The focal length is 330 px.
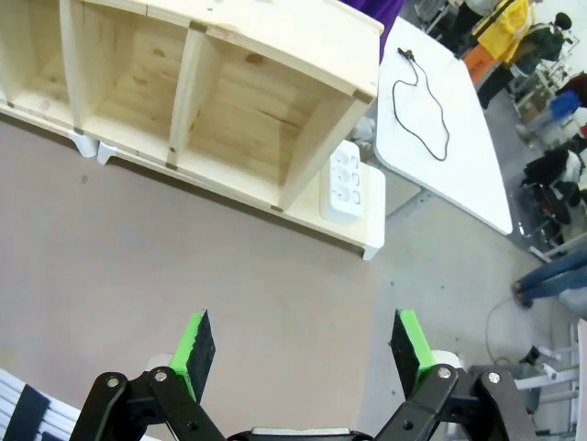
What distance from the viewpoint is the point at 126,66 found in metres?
0.520

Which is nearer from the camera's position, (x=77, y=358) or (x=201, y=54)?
(x=201, y=54)

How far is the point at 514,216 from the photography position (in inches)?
106.77

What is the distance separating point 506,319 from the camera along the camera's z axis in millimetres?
2127

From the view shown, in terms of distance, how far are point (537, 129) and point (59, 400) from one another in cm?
505.2

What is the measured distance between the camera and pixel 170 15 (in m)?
0.285

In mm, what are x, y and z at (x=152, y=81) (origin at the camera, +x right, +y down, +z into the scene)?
(-272, -282, 554)

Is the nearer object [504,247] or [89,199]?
[89,199]

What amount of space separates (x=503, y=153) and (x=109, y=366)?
4015 mm

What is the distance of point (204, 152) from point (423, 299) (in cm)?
172.4

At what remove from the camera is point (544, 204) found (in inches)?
111.49

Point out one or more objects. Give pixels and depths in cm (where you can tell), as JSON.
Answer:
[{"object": "white side table", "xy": [459, 175], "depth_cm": 97.9}, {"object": "cable", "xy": [423, 104]}]

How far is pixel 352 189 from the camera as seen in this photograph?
23.86 inches

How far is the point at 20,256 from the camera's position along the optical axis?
40.2 centimetres

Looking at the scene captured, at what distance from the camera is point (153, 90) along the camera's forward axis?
547 millimetres

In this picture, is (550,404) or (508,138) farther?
(508,138)

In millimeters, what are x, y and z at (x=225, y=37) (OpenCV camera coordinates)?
(-72, -199, 301)

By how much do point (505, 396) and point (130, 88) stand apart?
26.16 inches
